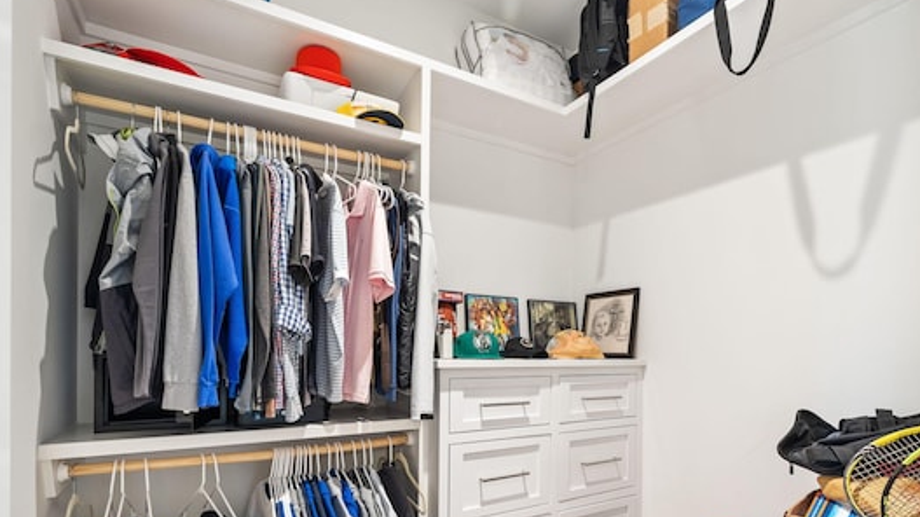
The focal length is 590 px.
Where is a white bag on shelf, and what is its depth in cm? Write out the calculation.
Position in the image: (515, 62)
Edge pixels: (461, 37), (573, 91)
Size in the image = √((573 - 461)² + (91 - 37)²) = 124 px
Actual size ≈ 51.8 cm
Distance = focal length × actual size / size in the image = 590 × 51.8 / 124 = 246.5 cm
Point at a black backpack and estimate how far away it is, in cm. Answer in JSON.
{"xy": [603, 41], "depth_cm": 229.5}
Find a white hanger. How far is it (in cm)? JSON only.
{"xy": [105, 516], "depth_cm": 164.1}
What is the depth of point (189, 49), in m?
2.060
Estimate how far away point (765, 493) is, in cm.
213.9
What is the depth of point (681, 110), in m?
2.447
